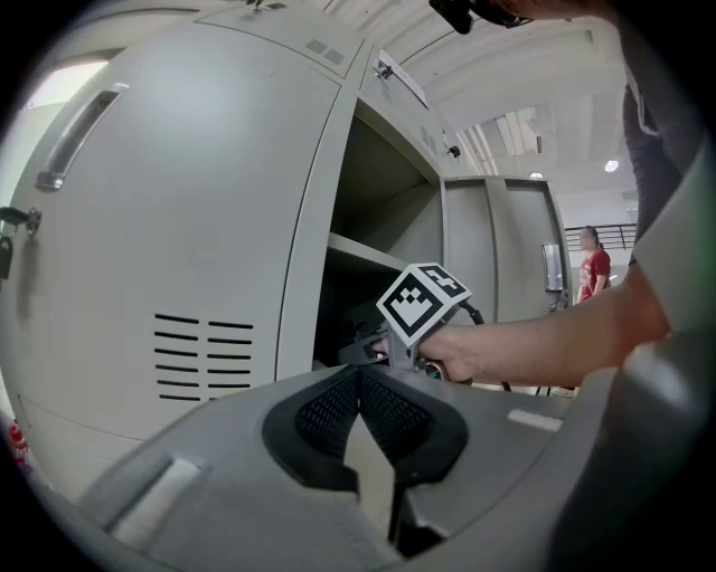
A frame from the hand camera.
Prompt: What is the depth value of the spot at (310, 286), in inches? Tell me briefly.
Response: The z-distance from the camera to the spot at (310, 286) is 5.3 in.

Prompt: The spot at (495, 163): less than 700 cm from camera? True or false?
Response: true

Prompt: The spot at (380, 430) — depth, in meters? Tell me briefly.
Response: From where the picture was taken, the spot at (380, 430) is about 0.081 m away.

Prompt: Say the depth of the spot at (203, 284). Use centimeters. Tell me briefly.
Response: In camera coordinates, the spot at (203, 284) has a depth of 8.5 cm.

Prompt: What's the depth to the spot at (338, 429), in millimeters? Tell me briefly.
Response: The z-distance from the camera to the spot at (338, 429) is 80 mm.

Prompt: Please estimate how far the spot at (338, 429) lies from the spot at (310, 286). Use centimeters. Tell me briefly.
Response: Straight-line distance, the spot at (338, 429) to the spot at (310, 286): 10.2 cm.

